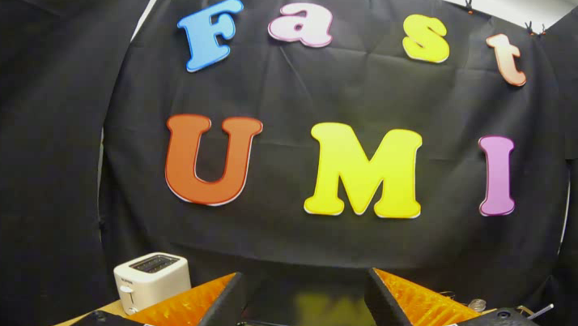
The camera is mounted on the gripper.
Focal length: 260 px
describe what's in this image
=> A gripper with orange fingers faces a black cloth backdrop with colorful letters spelling "Fast UMI", and a white toaster sits at the lower left.
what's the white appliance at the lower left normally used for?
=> toasting bread
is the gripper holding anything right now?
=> no, it's empty
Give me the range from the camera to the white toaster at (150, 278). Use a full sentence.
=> The camera is separated from the white toaster at (150, 278) by 455 mm.
